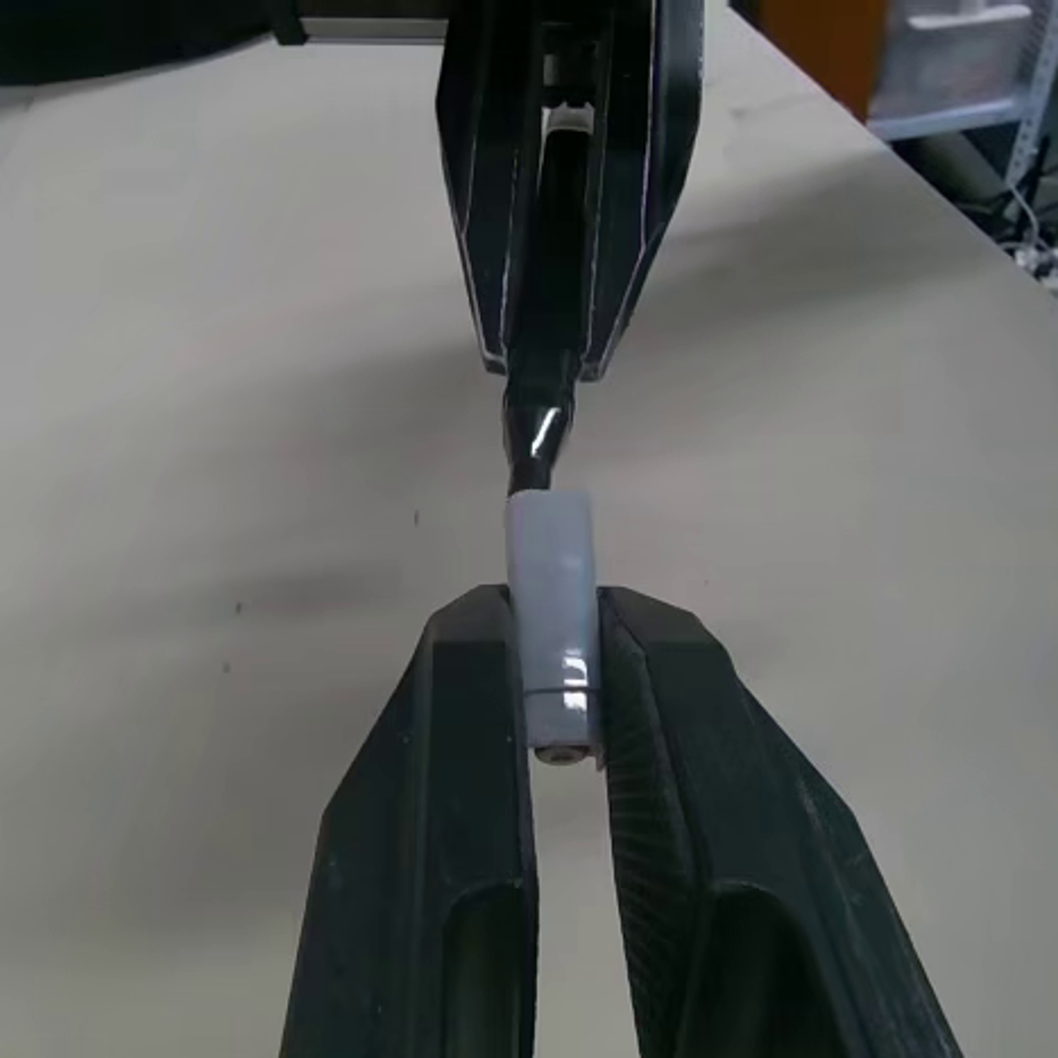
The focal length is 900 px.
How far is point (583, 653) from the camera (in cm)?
9.0
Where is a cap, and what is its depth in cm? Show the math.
Pixel: (553, 599)
Edges: (545, 489), (565, 763)
Apparent span = √((565 - 545)² + (763 - 489)²) = 275 px
Real span ≈ 2.9 cm
Distance = focal length · real span / apparent span = 900 · 2.9 / 275 = 9.5 cm
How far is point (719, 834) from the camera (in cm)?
6.2
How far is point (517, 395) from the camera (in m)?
0.112
